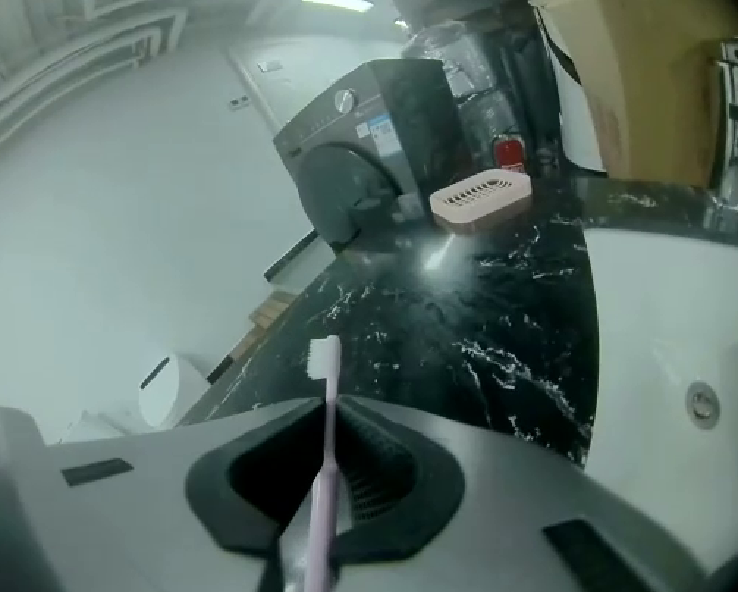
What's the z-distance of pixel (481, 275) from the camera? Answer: 18.4cm
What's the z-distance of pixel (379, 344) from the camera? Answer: 17.4cm
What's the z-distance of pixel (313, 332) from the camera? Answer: 21.1cm
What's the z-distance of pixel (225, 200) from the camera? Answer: 143.1cm
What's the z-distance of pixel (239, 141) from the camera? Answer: 141.8cm
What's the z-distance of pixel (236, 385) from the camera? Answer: 19.1cm
